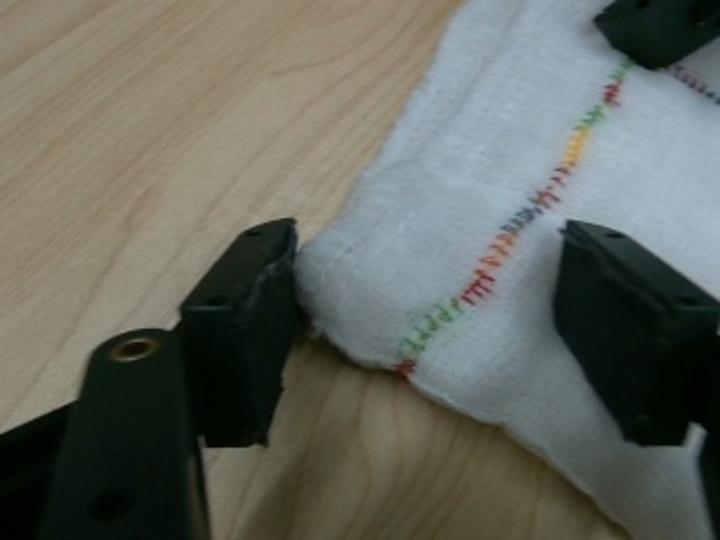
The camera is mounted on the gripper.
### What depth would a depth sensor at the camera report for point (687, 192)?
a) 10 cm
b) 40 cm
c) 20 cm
a) 10 cm

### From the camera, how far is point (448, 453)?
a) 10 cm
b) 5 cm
a) 10 cm

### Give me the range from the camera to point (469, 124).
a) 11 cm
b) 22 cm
a) 11 cm

